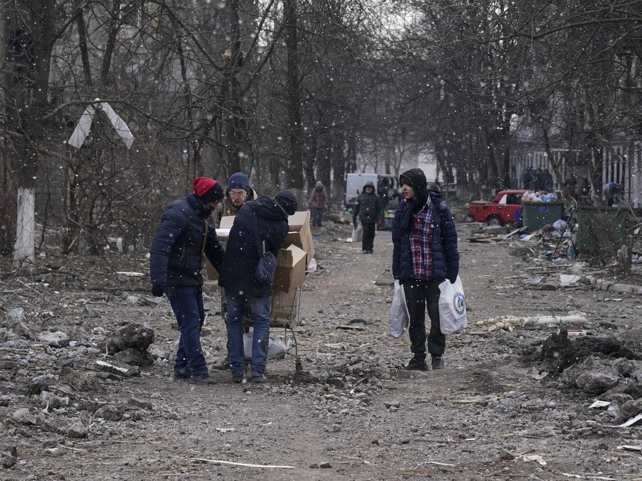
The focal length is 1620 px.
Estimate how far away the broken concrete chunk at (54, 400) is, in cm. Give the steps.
Edge pixels: (39, 396), (68, 404)
Actual size ~ 19.8 cm
Apparent size = sqrt((68 - 39)**2 + (404 - 396)**2) = 30 px
Distance = focal length * actual size / apparent size = 1620 * 19.8 / 30 = 1069.2 cm
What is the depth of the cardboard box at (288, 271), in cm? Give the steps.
Edge pixels: (295, 245), (286, 292)
Actual size ~ 40.3 cm
Apparent size = sqrt((295 - 286)**2 + (292 - 245)**2) = 48 px
Distance = focal length * actual size / apparent size = 1620 * 40.3 / 48 = 1360.1 cm
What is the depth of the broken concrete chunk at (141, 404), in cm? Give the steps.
Edge pixels: (127, 400), (154, 406)
Actual size ~ 19.2 cm
Apparent size = sqrt((154 - 127)**2 + (406 - 400)**2) = 28 px
Distance = focal length * actual size / apparent size = 1620 * 19.2 / 28 = 1110.9 cm
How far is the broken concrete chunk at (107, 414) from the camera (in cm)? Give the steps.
Edge pixels: (95, 412), (123, 415)
Actual size ~ 18.3 cm
Apparent size = sqrt((123 - 95)**2 + (415 - 412)**2) = 28 px
Distance = focal length * actual size / apparent size = 1620 * 18.3 / 28 = 1058.8 cm
